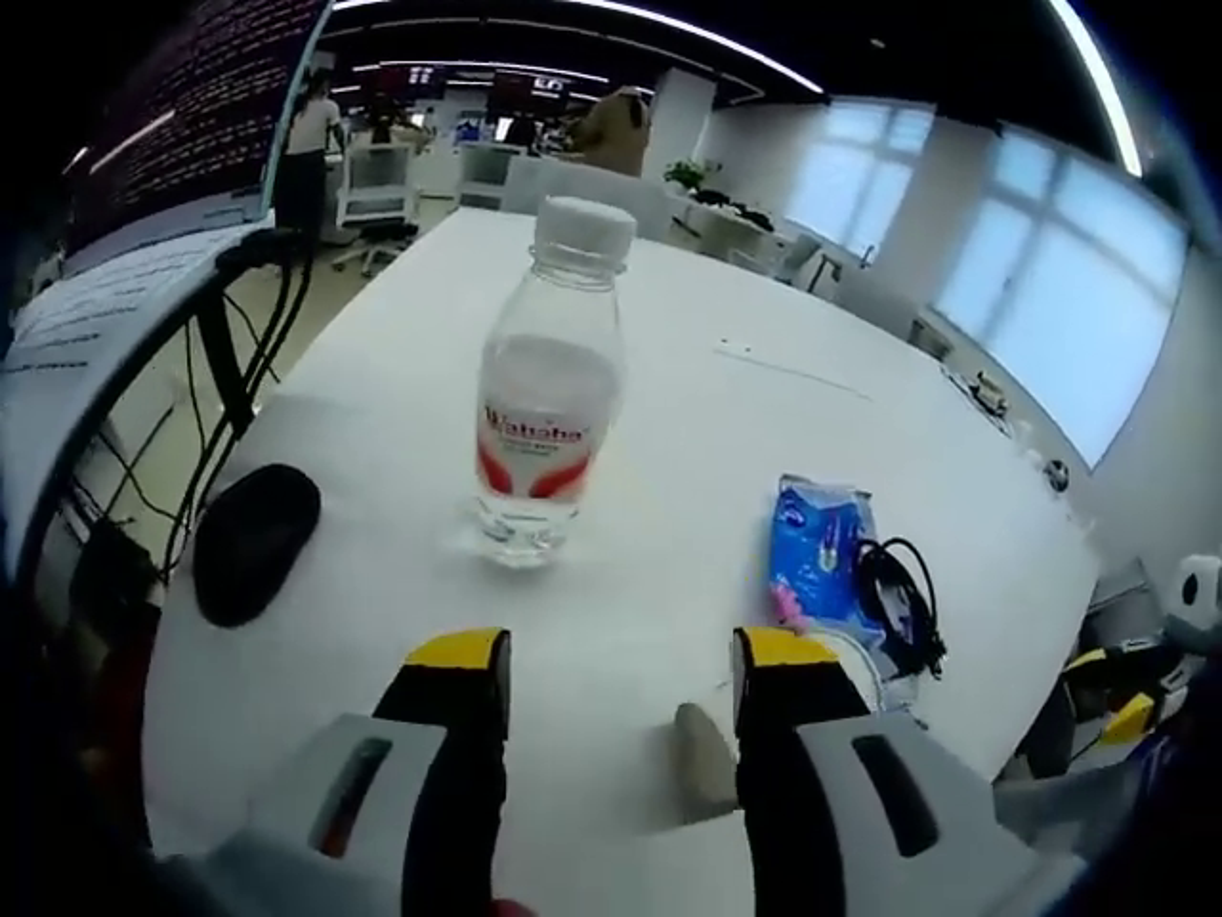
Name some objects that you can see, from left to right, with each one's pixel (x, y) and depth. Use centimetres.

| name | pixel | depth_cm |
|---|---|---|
| white office chair | [377, 195] | 175.1 |
| white office chair | [484, 167] | 200.4 |
| white office chair | [527, 182] | 84.7 |
| clear plastic water bottle | [550, 379] | 12.8 |
| green potted plant | [690, 176] | 299.9 |
| white office chair | [802, 249] | 223.7 |
| blue tissue pack | [818, 532] | 25.9 |
| white office chair | [820, 274] | 271.9 |
| white office chair | [860, 293] | 143.1 |
| black coiled cable | [877, 570] | 25.5 |

